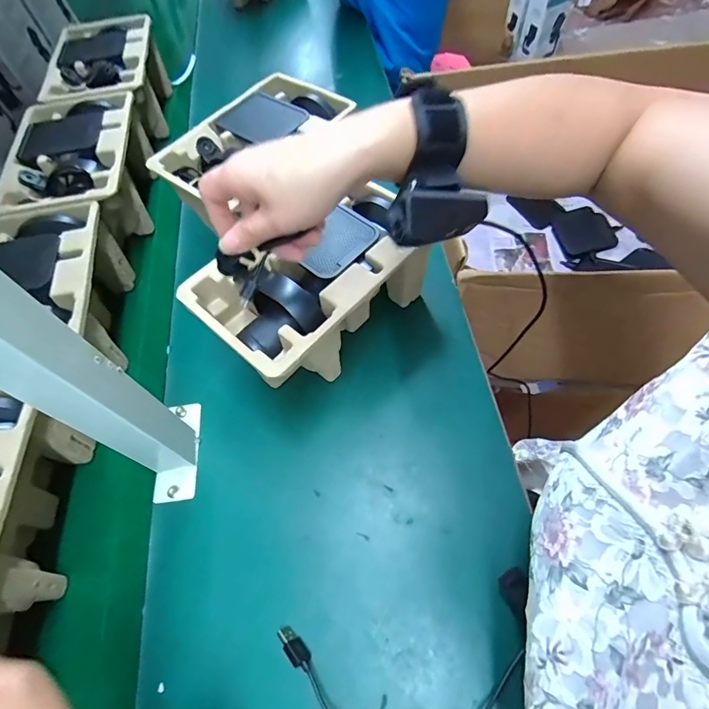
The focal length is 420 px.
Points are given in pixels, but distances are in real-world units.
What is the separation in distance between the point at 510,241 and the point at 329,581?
663 mm

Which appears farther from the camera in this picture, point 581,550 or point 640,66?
point 640,66

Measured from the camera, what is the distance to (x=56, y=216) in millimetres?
490

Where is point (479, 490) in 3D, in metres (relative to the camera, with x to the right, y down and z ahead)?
(0.116, 0.127, 0.380)

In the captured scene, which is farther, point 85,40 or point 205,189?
point 85,40

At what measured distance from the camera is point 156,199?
0.622m

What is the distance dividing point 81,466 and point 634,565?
485mm

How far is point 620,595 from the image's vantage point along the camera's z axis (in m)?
0.202

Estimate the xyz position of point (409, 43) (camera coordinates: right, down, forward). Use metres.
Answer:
(0.116, -0.645, 0.892)

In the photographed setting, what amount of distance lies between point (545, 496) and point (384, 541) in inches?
6.52

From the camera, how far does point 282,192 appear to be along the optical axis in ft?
0.873

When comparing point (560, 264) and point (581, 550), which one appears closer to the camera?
point (581, 550)

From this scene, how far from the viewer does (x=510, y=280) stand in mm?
473

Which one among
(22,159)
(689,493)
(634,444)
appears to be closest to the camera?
(689,493)

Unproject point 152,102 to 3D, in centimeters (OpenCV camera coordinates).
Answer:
(-31.4, -39.1, 67.7)

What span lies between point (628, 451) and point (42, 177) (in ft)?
2.202

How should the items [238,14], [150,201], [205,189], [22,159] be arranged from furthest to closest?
1. [238,14]
2. [150,201]
3. [22,159]
4. [205,189]

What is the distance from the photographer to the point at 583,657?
8.05 inches

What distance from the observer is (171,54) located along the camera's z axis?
127.1 centimetres

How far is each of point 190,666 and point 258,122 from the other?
0.592 m

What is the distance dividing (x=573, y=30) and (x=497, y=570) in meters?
2.613

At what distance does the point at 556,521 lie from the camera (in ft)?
0.770

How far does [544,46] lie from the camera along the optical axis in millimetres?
1962
